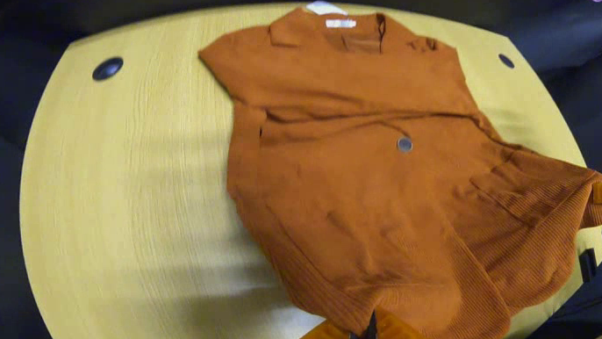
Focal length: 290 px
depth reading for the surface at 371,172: 30.7 cm.
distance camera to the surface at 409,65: 40.3 cm.
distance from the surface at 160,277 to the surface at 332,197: 20.5 cm.
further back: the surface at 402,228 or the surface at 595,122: The surface at 595,122.
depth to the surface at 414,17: 51.0 cm.
